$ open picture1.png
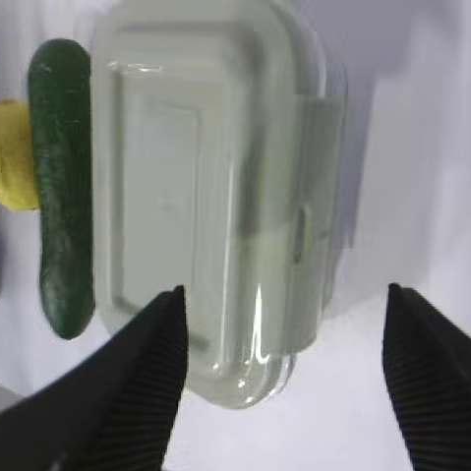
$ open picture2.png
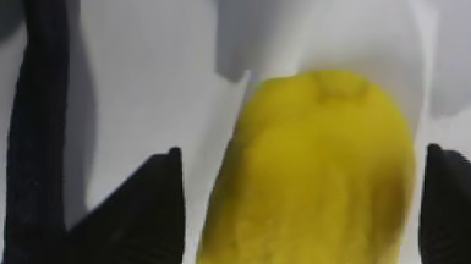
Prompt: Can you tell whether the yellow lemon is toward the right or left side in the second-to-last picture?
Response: Left.

